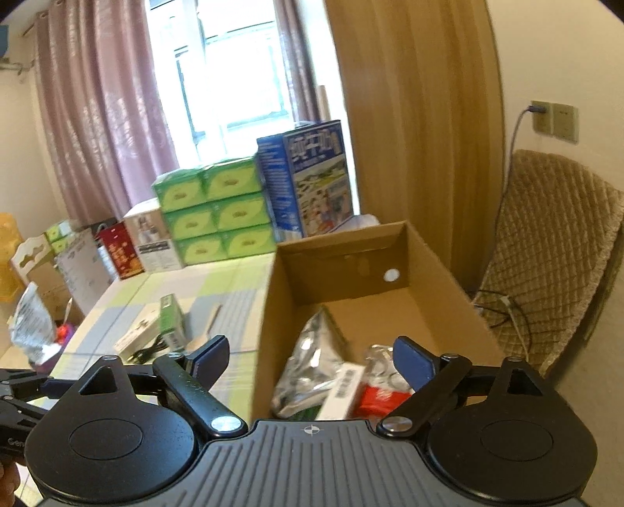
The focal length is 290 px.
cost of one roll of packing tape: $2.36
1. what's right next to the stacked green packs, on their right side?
a tall blue box
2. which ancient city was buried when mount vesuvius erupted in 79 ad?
pompeii was buried by the eruption.
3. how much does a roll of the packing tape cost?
$2.36
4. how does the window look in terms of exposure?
very bright, overexposed
5. Which object lies further away from the lens, the open cardboard box near <269, 308> or the green carton near <172, 320>? Use a full sentence.
Between the open cardboard box near <269, 308> and the green carton near <172, 320>, the object deeper in the scene is the green carton.
6. What is the distance between the camera and the red packet near <374, 398>? Use a full sentence.
From the lens, the red packet near <374, 398> is about 27.5 centimetres away.
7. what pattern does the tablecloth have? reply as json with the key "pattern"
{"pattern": "checked"}
